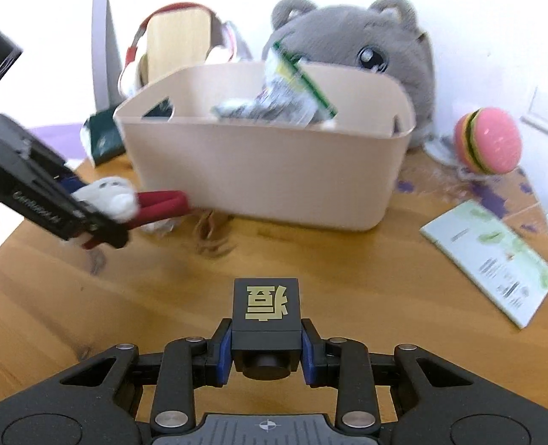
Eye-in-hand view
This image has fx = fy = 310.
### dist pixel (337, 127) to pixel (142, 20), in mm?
445

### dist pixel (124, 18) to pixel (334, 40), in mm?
433

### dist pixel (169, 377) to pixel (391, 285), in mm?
240

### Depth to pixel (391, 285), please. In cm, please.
26.9

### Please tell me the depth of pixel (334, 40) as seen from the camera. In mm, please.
390

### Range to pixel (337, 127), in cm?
42.3

